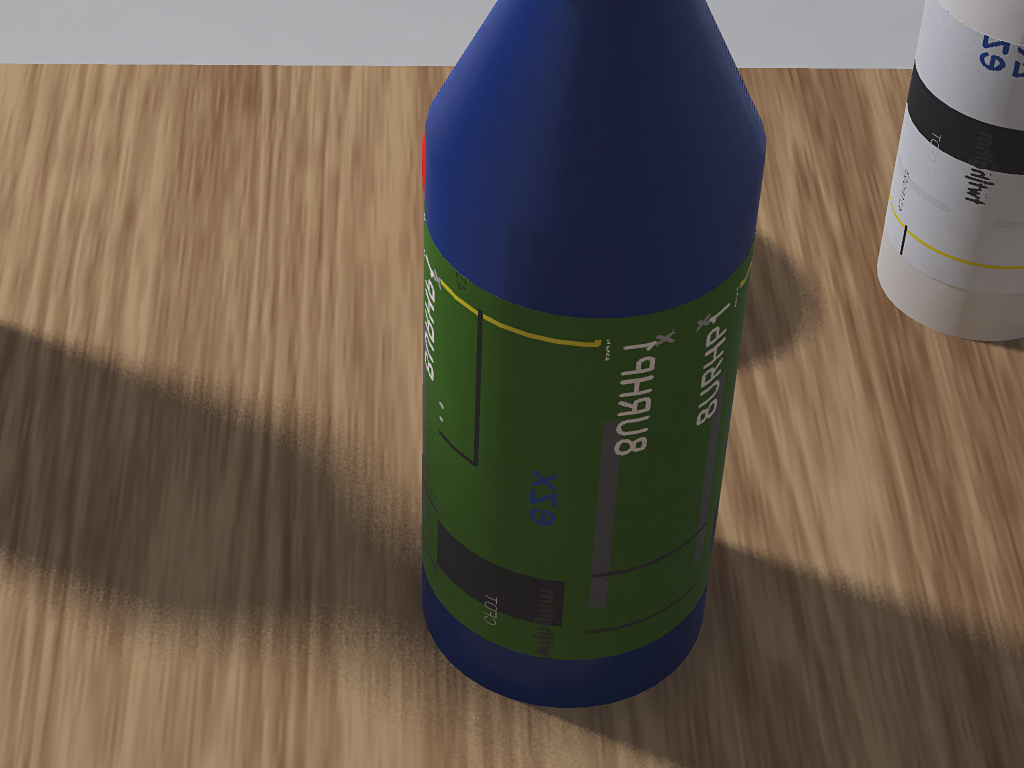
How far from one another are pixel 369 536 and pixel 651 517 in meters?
0.088

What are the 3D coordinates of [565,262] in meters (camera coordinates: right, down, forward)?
(0.009, -0.020, 0.373)

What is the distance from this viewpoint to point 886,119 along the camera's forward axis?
60.5cm

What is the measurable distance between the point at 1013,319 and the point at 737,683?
132mm

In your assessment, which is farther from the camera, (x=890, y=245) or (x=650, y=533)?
(x=890, y=245)

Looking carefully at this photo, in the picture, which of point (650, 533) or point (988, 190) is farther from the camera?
point (988, 190)

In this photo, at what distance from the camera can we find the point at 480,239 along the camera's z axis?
378 millimetres

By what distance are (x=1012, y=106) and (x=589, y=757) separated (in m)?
0.173

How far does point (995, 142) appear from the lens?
0.500 metres

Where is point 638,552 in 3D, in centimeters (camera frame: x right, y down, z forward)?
(2.4, 3.2, 42.3)

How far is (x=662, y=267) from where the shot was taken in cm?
37.6

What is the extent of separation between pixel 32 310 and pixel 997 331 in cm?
23.2

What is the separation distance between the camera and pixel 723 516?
492mm

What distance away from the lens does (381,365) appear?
0.525 m

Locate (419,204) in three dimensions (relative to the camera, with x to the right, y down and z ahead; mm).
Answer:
(-24, -46, 571)

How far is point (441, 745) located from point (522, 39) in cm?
15.1

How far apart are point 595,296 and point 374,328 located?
164 mm

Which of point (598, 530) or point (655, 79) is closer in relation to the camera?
point (655, 79)

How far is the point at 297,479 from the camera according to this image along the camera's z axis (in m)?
0.496

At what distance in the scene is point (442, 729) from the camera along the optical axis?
0.446m

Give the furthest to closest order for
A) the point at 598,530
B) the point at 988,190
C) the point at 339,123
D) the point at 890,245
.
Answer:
the point at 339,123
the point at 890,245
the point at 988,190
the point at 598,530

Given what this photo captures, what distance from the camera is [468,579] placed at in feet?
1.431

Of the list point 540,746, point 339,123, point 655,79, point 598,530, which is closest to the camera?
point 655,79
